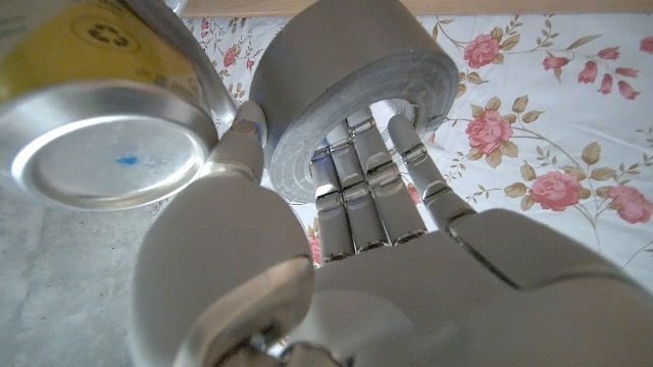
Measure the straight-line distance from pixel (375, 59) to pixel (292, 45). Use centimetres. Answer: 3.7 centimetres
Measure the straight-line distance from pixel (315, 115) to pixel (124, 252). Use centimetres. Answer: 108.2 centimetres
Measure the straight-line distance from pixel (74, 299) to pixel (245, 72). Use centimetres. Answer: 89.8 centimetres
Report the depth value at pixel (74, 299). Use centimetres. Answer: 76.3 centimetres
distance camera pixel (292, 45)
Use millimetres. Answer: 99 millimetres
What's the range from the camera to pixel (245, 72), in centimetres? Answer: 59.9 centimetres
